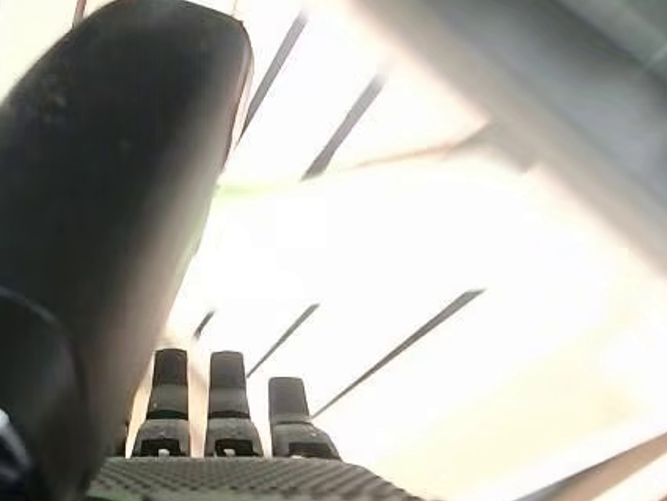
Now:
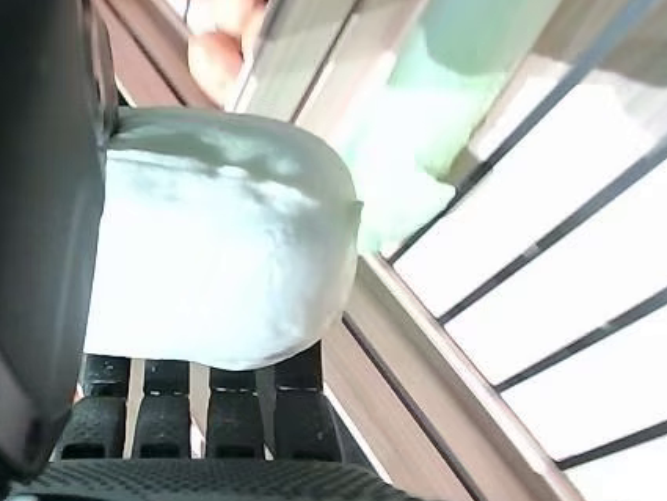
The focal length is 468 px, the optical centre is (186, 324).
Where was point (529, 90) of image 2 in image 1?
hidden
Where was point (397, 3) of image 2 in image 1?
hidden
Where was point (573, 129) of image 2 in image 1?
[242, 178]
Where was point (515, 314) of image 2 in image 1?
[237, 317]
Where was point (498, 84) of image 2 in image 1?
hidden
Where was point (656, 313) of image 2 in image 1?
[313, 309]
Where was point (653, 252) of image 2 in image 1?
[303, 266]
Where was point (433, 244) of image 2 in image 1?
hidden
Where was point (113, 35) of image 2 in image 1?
out of view
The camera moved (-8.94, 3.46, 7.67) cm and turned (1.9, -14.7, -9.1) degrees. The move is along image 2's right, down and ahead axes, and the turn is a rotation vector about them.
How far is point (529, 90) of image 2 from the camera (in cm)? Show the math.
Match in image 1: hidden, so can't triangulate
Depth by eye ≈ 33.5 cm
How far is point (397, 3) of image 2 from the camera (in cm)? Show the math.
Match in image 1: hidden, so can't triangulate
Depth by eye ≈ 37.7 cm
